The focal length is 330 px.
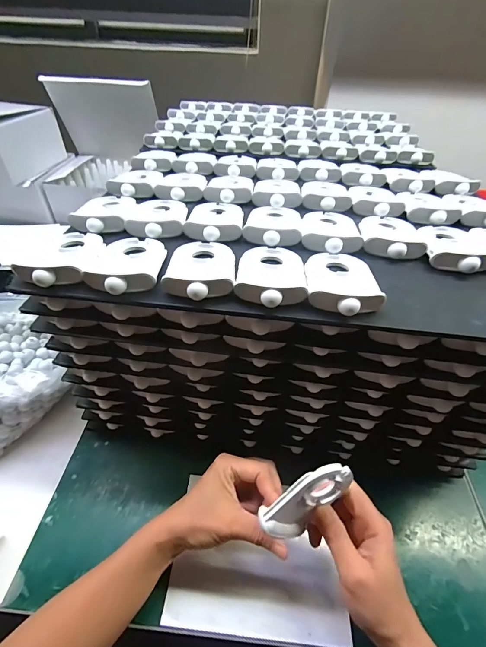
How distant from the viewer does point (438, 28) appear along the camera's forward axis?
1083 millimetres

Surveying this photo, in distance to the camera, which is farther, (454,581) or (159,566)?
(454,581)

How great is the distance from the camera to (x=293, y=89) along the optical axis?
1.396 meters

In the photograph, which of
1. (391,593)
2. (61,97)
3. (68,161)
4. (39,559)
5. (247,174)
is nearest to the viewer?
(391,593)

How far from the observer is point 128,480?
1.312 feet

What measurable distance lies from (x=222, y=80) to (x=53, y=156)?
967mm

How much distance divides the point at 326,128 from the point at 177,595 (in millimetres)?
751

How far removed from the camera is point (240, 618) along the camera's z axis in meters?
0.314

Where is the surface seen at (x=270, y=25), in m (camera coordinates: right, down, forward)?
(0.105, -1.142, 1.274)

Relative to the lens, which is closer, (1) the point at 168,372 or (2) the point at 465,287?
(2) the point at 465,287

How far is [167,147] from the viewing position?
0.552m

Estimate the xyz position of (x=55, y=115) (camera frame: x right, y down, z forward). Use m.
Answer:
(-0.425, -0.473, 0.757)

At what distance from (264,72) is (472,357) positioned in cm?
154.5

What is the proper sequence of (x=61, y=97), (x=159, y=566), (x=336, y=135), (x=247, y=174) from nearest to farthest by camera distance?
(x=159, y=566) → (x=247, y=174) → (x=336, y=135) → (x=61, y=97)

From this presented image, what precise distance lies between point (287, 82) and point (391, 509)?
157.2 cm

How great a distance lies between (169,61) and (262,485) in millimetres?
1653

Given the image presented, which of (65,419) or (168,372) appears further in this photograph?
(65,419)

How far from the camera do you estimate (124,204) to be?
36.8cm

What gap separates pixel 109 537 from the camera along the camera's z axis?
357mm

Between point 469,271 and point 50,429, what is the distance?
1.708 ft

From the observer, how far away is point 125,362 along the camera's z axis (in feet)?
1.133

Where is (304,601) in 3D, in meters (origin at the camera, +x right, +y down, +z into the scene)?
(0.060, 0.271, 0.325)

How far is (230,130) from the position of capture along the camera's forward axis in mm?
602
